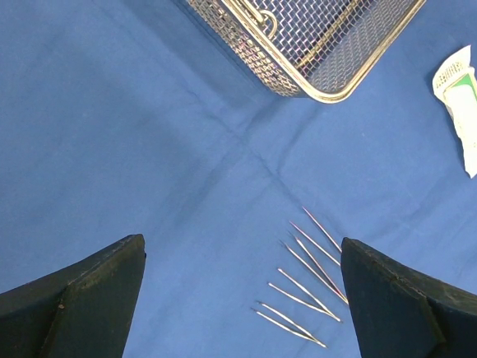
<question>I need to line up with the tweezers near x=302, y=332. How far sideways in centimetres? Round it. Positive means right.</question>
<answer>+6</answer>
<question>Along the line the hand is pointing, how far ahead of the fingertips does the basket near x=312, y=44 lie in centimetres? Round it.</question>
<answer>21</answer>
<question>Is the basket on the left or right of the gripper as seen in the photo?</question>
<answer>right</answer>
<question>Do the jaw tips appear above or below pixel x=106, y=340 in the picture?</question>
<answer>above</answer>
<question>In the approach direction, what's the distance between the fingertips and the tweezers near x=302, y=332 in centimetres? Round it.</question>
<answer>4</answer>
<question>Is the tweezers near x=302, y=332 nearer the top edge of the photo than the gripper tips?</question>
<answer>no</answer>
